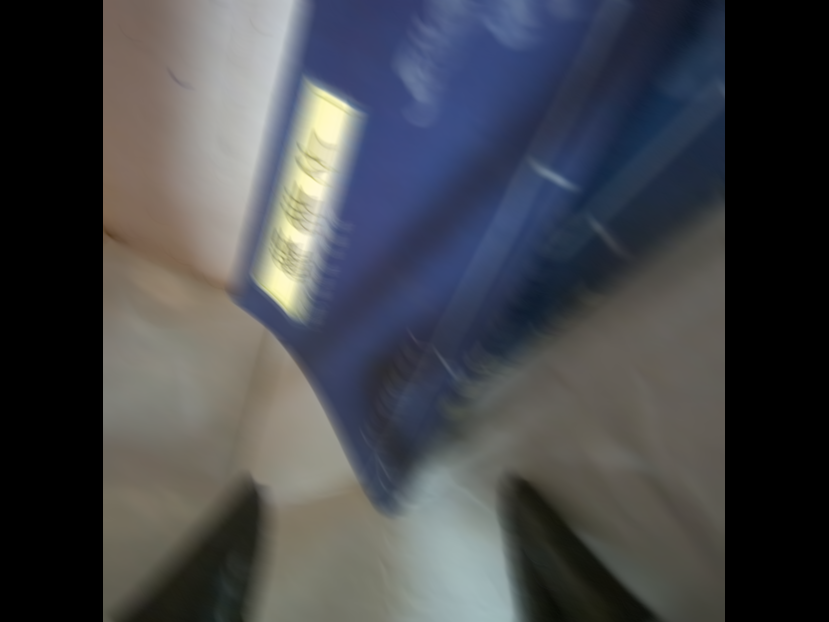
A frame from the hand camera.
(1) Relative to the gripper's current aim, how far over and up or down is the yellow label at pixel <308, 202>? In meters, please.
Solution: left: 0.027 meters, up: 0.063 meters
